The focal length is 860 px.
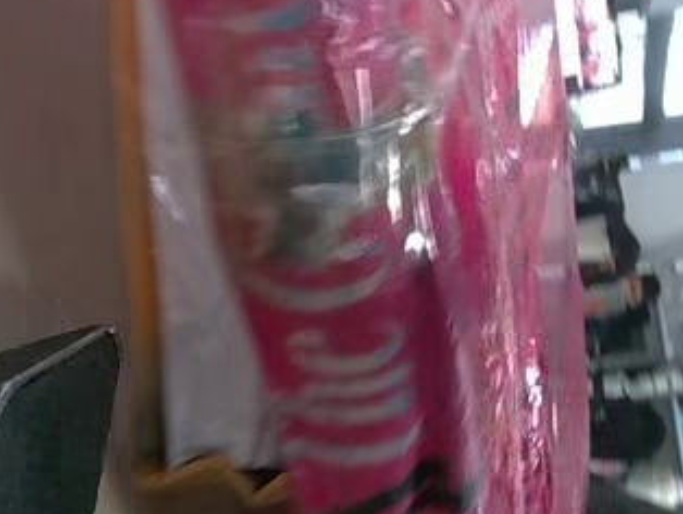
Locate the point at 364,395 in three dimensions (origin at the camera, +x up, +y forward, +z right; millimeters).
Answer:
(-14, 87, 2)

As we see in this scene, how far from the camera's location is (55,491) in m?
0.079

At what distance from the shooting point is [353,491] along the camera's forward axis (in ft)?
0.299

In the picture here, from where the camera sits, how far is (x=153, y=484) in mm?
114

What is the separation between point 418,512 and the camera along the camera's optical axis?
93 mm

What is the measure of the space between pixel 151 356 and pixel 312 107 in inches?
2.14

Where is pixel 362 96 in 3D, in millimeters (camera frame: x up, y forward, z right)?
(14, 78, 2)

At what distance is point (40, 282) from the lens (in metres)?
0.108

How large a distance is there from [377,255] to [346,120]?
0.043 ft

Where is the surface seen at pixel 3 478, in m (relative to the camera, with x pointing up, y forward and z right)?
(-0.018, 0.070, -0.028)

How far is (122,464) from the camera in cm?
11.3

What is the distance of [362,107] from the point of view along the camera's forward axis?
0.079m

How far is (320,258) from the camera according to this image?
3.27 inches

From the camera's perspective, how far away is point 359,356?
86 mm

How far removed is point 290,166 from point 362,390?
0.024 metres
